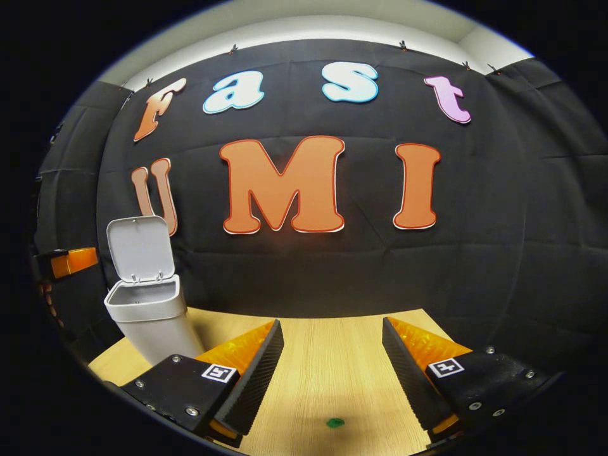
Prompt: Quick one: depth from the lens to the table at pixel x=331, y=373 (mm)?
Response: 369

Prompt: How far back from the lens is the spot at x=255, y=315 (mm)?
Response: 671

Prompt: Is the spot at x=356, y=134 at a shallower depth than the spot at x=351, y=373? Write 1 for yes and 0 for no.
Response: 0

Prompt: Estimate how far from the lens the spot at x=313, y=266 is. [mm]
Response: 596

